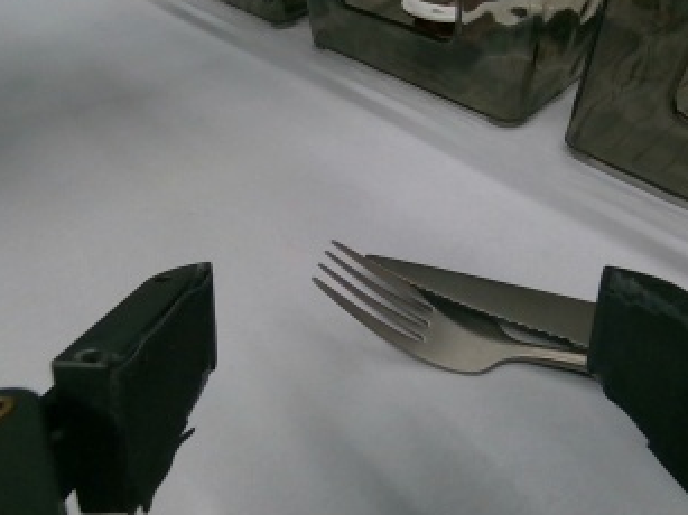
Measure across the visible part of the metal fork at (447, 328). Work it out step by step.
Real span ≈ 2.1 cm
Opposite edges: (432, 363), (458, 305)
Span in pixels = √((458 − 432)² + (363 − 305)²) = 64 px
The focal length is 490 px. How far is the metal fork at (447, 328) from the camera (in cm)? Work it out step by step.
Depth = focal length × real span / span in pixels = 490 × 2.1 / 64 = 16.1 cm
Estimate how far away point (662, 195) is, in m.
0.19
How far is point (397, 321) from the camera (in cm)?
16.1
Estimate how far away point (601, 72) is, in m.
0.17
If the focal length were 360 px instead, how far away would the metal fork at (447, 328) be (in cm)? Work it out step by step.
Depth = focal length × real span / span in pixels = 360 × 2.1 / 64 = 11.8 cm
